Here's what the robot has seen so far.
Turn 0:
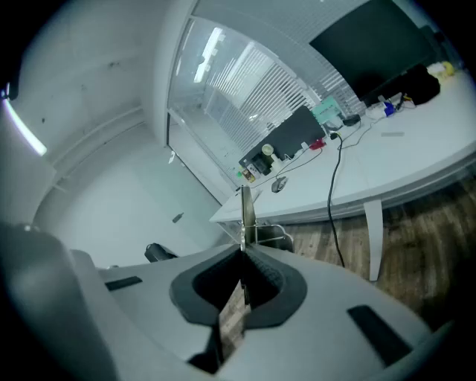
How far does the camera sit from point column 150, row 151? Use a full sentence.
Looking through the camera, point column 150, row 151 is about 189.5 centimetres away.
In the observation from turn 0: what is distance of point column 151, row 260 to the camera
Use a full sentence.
The range from the camera to point column 151, row 260 is 141.7 centimetres.
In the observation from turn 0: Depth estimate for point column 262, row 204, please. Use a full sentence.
From the lens, point column 262, row 204 is about 52.6 centimetres away.
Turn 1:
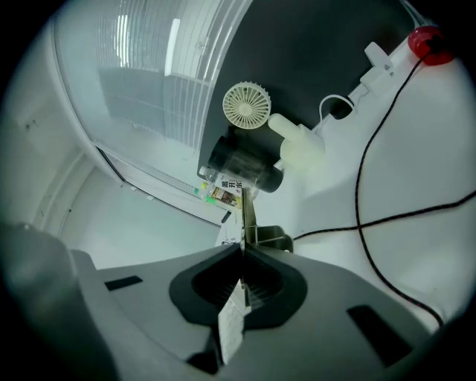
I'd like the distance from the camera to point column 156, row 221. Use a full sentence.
Seen from the camera, point column 156, row 221 lies at a depth of 135.0 centimetres.
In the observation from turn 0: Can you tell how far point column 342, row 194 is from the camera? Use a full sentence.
Relative to the camera, point column 342, row 194 sits at a depth of 21.2 centimetres.
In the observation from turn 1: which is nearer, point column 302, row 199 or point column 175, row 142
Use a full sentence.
Point column 302, row 199 and point column 175, row 142 differ in depth, and the closer of them is point column 302, row 199.
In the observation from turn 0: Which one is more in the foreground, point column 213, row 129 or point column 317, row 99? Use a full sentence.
The nearer to the camera, of point column 213, row 129 and point column 317, row 99, is point column 317, row 99.
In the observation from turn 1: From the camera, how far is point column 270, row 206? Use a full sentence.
Point column 270, row 206 is at a depth of 28.9 centimetres.
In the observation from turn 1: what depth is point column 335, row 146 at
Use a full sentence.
Looking through the camera, point column 335, row 146 is about 15.5 centimetres away.
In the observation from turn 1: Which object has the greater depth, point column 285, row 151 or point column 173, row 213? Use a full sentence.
Of point column 285, row 151 and point column 173, row 213, the one farther from the camera is point column 173, row 213.
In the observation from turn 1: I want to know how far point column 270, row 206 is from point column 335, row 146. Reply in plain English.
Straight-line distance, point column 270, row 206 to point column 335, row 146: 20.2 centimetres.
